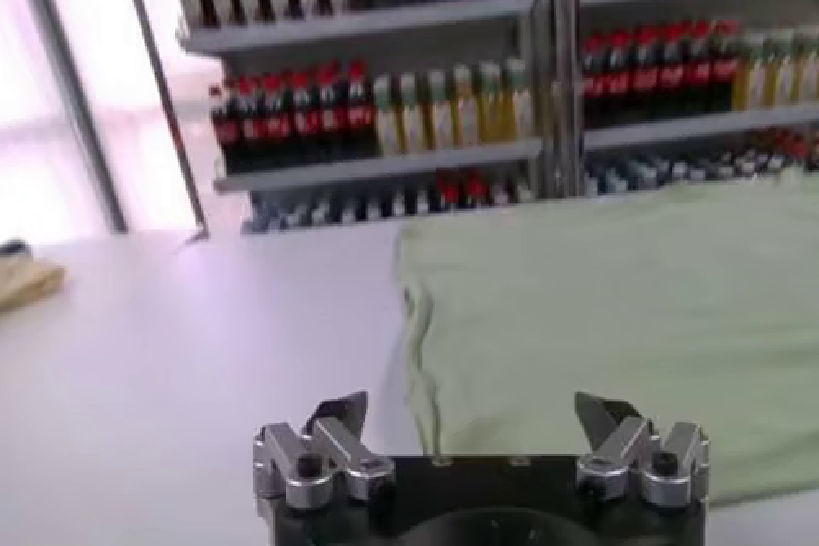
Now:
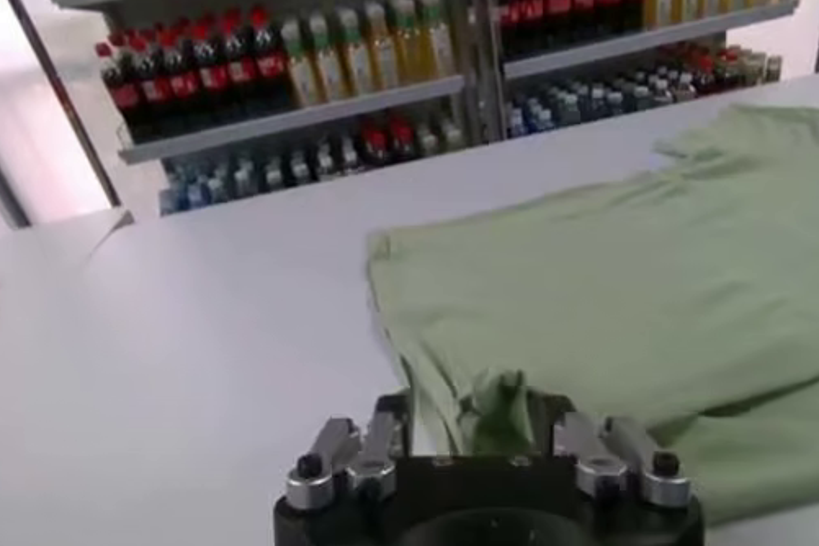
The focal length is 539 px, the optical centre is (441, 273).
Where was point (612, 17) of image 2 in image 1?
[699, 96]
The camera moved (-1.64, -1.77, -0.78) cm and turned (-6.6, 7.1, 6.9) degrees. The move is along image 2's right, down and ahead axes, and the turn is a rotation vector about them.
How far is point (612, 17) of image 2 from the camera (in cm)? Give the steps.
Match in image 1: (699, 96)
Lens distortion: small
Corrected for the turn = (699, 96) rotated by (6.6, -7.1, -6.9) degrees = (605, 8)
Parallax in y = 8 − 17 = -9 px, too small to triangulate
Estimated depth ≈ 145.1 cm
